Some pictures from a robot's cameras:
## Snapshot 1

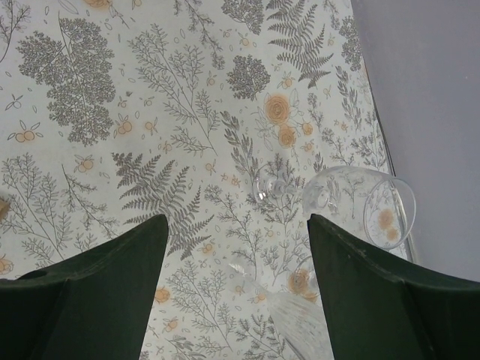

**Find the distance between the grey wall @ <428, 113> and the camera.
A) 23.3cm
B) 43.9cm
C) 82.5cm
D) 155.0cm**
B

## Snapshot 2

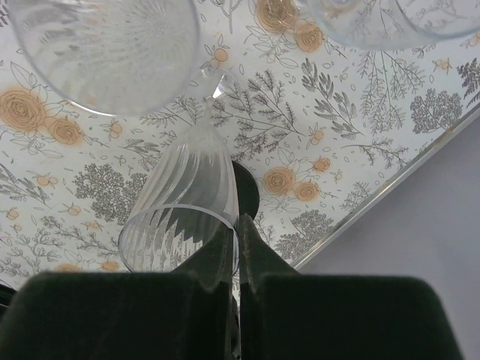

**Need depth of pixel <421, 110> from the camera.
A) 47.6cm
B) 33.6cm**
B

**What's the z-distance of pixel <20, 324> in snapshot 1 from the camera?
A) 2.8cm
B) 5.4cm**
B

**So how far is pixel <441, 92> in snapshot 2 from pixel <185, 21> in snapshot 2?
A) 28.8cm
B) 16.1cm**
A

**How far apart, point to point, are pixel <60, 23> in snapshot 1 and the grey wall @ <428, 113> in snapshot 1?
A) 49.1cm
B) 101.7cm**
A

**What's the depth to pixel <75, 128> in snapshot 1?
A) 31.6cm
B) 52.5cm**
A

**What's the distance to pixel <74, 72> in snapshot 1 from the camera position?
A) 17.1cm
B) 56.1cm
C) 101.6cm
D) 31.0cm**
D

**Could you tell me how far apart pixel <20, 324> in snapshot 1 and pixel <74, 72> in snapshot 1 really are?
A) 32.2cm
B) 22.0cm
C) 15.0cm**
A

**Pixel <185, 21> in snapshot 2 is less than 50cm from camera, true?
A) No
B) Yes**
B

